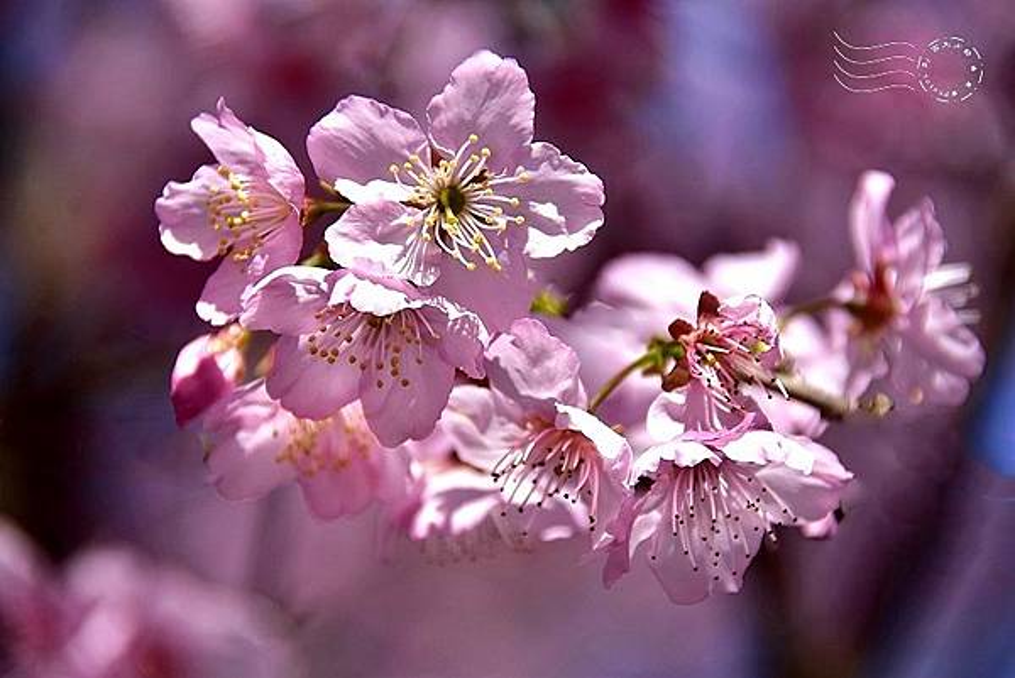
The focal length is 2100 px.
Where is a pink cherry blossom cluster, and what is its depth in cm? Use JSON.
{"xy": [515, 384], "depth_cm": 21.3}
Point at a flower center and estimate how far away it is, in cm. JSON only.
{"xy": [718, 514], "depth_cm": 21.4}
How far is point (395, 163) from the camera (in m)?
0.21
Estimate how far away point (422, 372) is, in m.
0.21
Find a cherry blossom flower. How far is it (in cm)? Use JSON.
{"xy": [455, 190], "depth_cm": 21.0}
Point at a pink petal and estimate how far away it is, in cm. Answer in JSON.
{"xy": [484, 109], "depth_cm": 20.8}
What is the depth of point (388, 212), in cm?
20.5
